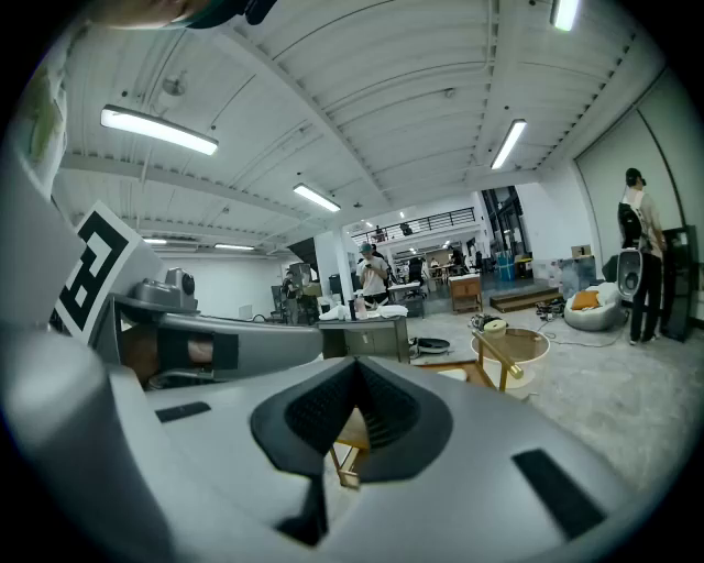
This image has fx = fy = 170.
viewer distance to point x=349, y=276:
14.5 feet
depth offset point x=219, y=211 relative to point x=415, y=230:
-9.4 feet
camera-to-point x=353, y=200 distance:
11.4 feet
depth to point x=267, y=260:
17.2 feet
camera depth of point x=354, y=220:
14.8 feet
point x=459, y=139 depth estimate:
5.8 feet
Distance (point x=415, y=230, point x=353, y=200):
9.7 feet
